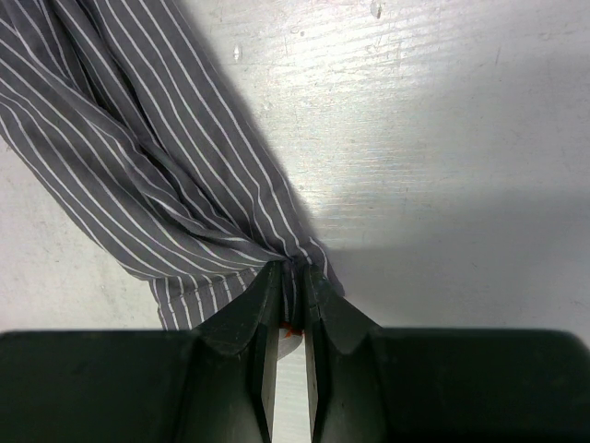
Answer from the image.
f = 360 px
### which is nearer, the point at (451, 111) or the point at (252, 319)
The point at (252, 319), by the look of it.

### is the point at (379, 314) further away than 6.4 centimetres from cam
yes

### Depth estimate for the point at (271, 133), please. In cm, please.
About 14.6 centimetres from the camera.

